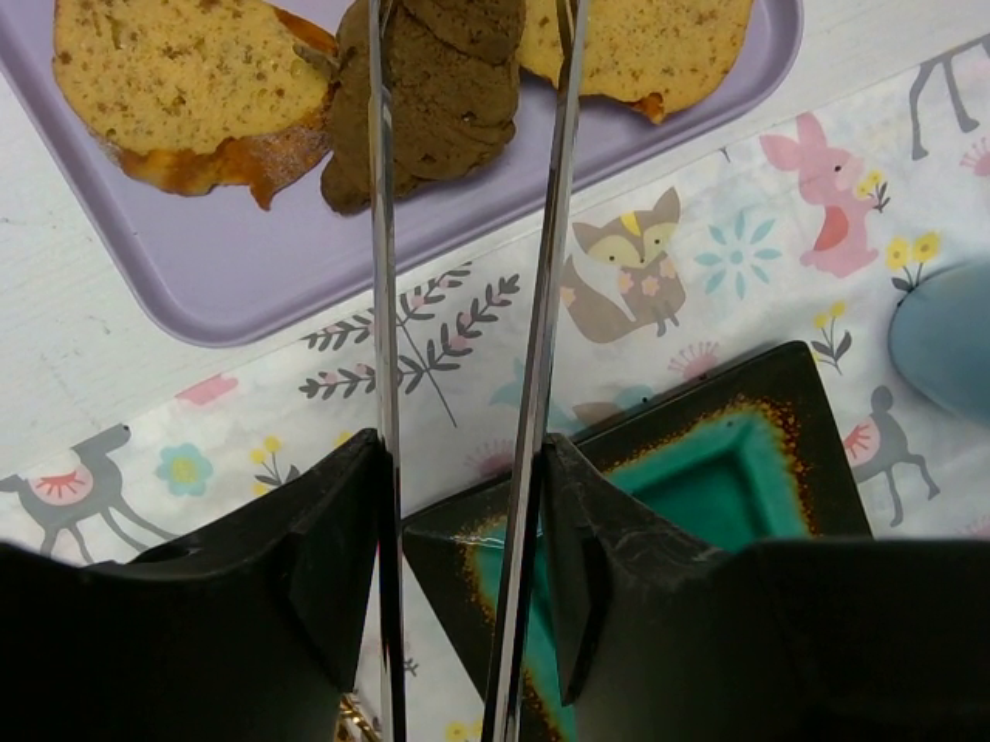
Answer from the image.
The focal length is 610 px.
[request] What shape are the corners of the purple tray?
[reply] The corners of the purple tray are rounded.
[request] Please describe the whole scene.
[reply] A gripper with two long metal fingers is held over a white surface partly covered by a cloth printed with animals and flowers. At the top is a tray holding pale, bread-like slices and a brown lump, and lower down is a green dish with a dark rim. Part of a rounded blue object shows at the right edge.
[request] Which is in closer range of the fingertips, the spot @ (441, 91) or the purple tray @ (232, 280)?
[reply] Looks like the spot @ (441, 91).
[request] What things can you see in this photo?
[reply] I can see a purple tray with bread-like slices and a brown lump on it, a green dish with a dark rim, part of a rounded blue object, a cloth with animal and plant prints, and the gripper's metal fingers.
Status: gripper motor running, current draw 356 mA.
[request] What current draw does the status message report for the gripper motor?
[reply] The reported current draw is 356 mA.
